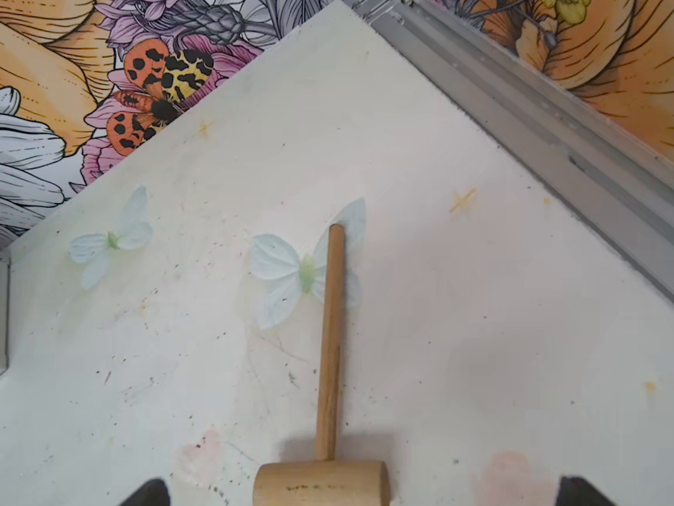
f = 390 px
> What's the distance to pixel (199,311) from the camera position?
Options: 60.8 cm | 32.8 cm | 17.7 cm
32.8 cm
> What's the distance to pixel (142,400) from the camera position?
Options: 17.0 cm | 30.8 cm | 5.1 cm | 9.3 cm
30.8 cm
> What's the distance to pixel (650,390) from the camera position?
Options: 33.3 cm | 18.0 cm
18.0 cm
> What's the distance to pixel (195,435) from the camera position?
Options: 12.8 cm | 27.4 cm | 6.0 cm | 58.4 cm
27.4 cm
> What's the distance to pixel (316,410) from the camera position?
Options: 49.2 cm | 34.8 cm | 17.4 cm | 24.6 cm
24.6 cm
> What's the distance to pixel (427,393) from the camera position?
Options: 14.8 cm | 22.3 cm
22.3 cm
